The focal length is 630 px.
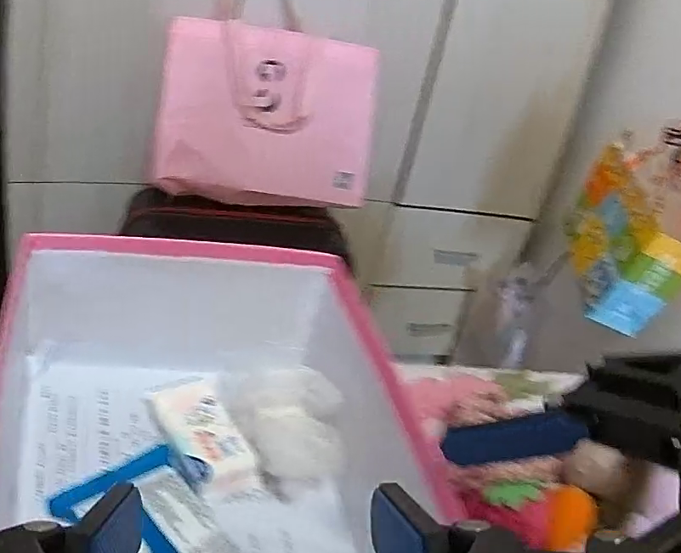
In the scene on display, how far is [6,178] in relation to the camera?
931 millimetres

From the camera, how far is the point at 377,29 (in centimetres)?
99.2

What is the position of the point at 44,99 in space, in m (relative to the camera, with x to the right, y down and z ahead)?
(-0.447, -0.287, 0.884)

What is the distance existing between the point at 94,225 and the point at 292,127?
0.387m

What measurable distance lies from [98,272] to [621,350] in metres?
0.928

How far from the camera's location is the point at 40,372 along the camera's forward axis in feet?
1.284

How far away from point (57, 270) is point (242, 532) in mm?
197

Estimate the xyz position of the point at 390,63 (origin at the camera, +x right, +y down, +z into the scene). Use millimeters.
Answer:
(91, -361, 1032)

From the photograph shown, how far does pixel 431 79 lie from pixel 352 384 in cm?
82.4

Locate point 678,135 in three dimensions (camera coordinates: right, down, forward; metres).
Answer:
(0.538, -0.234, 0.888)

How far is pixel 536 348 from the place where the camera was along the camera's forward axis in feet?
4.189

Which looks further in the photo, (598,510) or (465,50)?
(465,50)

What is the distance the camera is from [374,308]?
4.327 ft

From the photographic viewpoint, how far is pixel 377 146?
3.642 ft

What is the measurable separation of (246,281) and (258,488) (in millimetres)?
134

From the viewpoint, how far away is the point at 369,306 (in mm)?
1311

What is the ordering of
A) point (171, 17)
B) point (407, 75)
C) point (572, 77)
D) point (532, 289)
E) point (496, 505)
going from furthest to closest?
1. point (532, 289)
2. point (572, 77)
3. point (407, 75)
4. point (171, 17)
5. point (496, 505)

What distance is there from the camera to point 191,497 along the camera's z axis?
1.074ft

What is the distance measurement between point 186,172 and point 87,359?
0.505m

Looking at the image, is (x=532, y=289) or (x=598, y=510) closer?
(x=598, y=510)

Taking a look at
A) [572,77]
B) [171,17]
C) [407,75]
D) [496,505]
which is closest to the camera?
[496,505]

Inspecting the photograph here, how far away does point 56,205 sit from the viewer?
0.983m

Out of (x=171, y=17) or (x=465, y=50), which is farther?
(x=465, y=50)
